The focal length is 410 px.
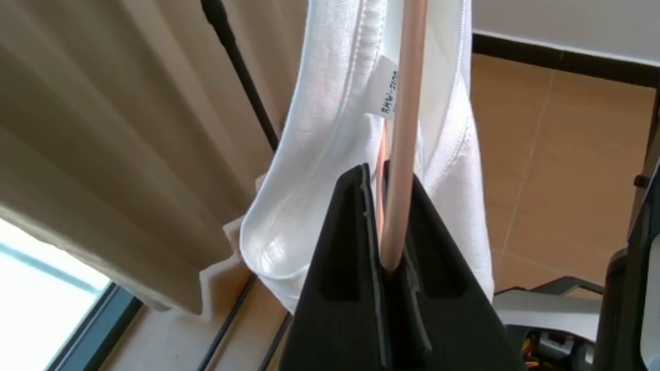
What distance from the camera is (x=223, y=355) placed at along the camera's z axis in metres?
1.179

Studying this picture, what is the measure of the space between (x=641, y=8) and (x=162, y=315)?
73.13 inches

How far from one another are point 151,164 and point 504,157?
1146 millimetres

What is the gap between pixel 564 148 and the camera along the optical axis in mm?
1400

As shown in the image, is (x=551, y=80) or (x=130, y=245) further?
(x=551, y=80)

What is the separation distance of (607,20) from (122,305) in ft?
6.181

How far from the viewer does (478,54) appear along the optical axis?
5.613ft

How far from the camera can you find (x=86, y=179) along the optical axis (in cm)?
82.6

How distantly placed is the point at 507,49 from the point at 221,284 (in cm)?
142.0

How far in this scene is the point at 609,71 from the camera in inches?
59.47

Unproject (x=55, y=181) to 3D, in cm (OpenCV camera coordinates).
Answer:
(-50.3, -0.8, 75.8)

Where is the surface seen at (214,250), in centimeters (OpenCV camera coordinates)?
(-35.0, 20.0, 124.3)

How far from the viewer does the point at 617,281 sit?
0.355 metres

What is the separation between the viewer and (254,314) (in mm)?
1235

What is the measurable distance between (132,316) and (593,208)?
1.513 m

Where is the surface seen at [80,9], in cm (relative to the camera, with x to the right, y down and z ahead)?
(-40.1, -28.4, 67.0)

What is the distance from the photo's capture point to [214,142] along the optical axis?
1.054 m

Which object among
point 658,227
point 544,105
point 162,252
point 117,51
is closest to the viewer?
point 658,227

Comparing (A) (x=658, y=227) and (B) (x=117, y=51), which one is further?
(B) (x=117, y=51)

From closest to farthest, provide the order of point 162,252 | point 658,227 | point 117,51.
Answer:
point 658,227, point 117,51, point 162,252

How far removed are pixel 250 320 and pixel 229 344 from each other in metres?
0.089

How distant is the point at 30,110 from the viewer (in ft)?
2.244

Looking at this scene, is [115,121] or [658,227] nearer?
[658,227]
